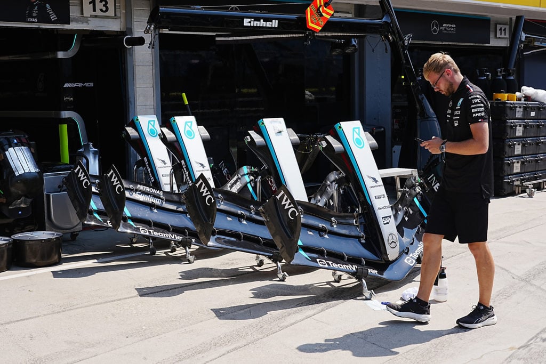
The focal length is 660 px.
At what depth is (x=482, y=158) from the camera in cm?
449

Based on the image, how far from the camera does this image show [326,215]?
562 cm

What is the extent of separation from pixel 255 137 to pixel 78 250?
93.5 inches

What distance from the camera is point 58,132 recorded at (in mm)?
9969

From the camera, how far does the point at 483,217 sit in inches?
177

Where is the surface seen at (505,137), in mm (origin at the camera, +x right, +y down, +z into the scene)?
(3684, -701, 10391)

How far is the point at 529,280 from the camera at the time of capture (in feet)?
18.9

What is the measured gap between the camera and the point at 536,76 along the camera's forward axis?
16891mm

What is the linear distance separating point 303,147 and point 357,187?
138 cm

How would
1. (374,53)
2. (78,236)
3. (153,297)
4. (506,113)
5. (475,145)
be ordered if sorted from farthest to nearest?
(374,53) > (506,113) > (78,236) > (153,297) > (475,145)

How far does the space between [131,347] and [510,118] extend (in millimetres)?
8012

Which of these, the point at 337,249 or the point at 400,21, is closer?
the point at 337,249

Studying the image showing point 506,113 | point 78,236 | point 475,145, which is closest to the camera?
point 475,145

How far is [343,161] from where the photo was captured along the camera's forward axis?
5.68 meters

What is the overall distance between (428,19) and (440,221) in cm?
927

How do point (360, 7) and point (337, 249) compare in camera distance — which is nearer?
point (337, 249)

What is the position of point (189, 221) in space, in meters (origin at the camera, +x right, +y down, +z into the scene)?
(-0.85, 0.40, 6.62)

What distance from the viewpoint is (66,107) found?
9859mm

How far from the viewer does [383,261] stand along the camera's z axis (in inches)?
218

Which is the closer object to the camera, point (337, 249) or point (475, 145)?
point (475, 145)

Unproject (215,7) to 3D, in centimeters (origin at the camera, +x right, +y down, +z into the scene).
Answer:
(-80, -242, 909)

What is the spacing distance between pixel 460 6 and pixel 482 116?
938cm

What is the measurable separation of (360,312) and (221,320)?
1.04 meters
